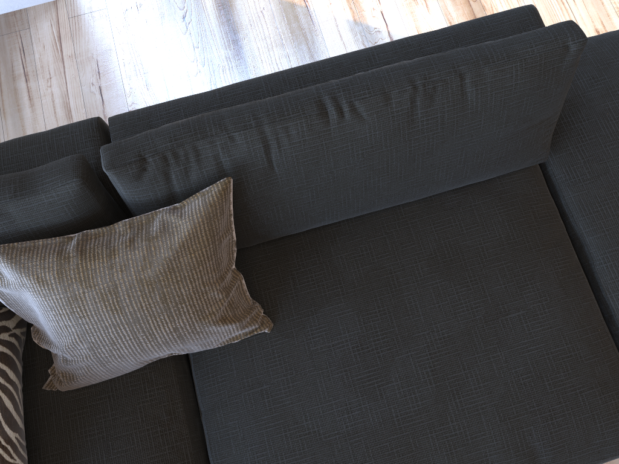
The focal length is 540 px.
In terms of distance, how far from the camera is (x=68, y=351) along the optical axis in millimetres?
1059

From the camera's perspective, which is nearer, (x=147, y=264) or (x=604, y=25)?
(x=147, y=264)

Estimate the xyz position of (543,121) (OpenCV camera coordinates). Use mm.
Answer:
(503, -256, 1152)

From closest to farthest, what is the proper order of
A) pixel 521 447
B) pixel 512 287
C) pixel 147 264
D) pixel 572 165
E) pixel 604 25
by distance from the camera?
pixel 147 264 → pixel 521 447 → pixel 512 287 → pixel 572 165 → pixel 604 25

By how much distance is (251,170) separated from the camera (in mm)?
1043

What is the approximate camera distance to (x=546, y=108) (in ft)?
3.65

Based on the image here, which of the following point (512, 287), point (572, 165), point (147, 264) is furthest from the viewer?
point (572, 165)

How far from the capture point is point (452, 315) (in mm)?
1193

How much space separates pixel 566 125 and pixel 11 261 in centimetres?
127

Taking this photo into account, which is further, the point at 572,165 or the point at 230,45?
the point at 230,45

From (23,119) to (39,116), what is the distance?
0.05 meters

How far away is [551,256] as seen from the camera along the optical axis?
4.06 feet

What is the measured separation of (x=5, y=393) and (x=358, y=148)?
0.86 m

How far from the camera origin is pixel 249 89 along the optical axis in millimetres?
1134

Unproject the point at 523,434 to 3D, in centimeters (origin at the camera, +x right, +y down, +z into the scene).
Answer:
(45, 41, 113)

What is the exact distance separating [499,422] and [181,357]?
72 centimetres

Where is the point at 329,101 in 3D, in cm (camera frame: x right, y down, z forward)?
(4, -26, 101)

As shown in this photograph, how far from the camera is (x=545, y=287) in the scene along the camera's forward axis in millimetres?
1210

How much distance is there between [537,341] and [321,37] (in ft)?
4.01

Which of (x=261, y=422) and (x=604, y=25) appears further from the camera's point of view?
(x=604, y=25)

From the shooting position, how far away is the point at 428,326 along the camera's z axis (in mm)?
1187

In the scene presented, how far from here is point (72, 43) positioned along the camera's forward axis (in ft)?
6.13

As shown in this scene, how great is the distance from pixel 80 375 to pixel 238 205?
1.58 ft
